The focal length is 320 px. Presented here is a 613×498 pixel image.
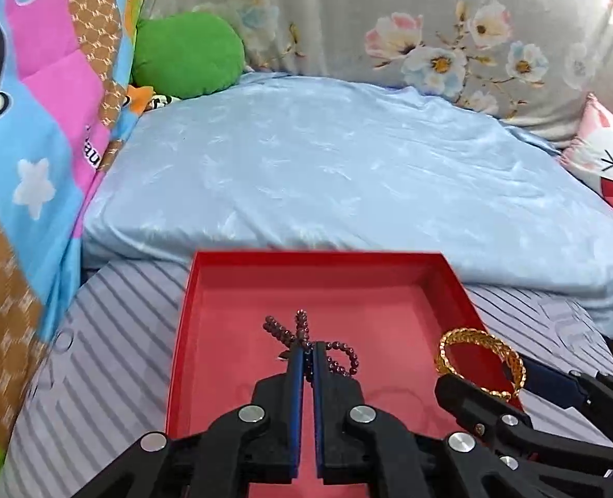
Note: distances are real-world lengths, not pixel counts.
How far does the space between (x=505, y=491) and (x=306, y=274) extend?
260 millimetres

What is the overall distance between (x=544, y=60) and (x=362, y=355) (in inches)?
45.73

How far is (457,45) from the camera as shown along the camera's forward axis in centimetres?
78.2

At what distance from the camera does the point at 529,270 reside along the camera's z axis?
0.338m

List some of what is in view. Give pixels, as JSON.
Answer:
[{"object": "dark garnet bead bracelet", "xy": [307, 342]}]

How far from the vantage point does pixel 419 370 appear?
25.0 cm

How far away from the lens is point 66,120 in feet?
0.894

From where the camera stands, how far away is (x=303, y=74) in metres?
0.919

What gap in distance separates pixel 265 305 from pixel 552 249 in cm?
42.5

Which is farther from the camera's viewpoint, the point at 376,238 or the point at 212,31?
the point at 212,31

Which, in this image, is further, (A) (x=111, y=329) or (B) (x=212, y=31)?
(B) (x=212, y=31)

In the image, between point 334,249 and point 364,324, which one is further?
point 334,249

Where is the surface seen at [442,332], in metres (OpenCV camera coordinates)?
(0.132, 0.079, 0.283)

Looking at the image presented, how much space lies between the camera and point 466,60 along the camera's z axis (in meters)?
0.813

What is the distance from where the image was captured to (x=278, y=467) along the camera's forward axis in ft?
0.190

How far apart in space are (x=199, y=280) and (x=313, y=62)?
87.8cm

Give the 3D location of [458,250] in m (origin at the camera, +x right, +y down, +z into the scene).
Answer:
(0.175, 0.000, 0.340)

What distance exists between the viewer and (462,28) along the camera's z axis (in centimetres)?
73.0
